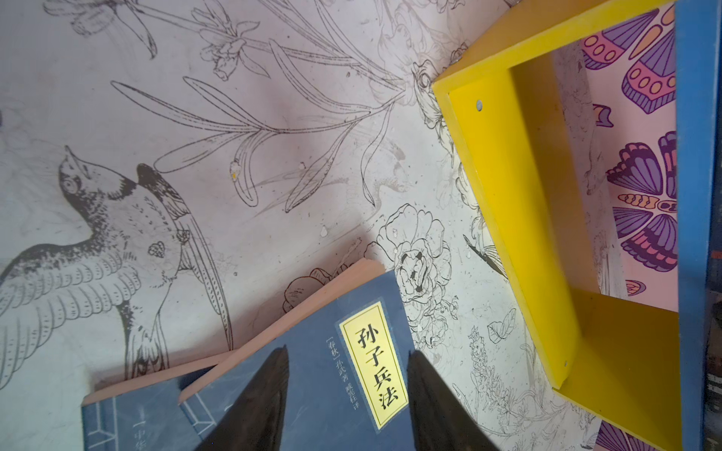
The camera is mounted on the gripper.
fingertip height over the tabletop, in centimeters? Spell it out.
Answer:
Eight centimetres.
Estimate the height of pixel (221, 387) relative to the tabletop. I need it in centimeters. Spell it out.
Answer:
Three centimetres.
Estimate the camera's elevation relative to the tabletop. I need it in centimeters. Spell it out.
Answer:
Sixteen centimetres.
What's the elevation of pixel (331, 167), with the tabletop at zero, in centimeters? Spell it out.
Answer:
Zero centimetres.
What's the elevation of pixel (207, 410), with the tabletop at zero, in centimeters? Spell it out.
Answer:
Three centimetres.
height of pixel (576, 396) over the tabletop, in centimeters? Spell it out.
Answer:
Three centimetres.
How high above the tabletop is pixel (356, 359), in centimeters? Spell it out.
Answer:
Three centimetres.
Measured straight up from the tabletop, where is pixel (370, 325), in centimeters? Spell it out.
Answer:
Three centimetres.
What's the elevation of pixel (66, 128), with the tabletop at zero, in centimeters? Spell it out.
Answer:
Zero centimetres.
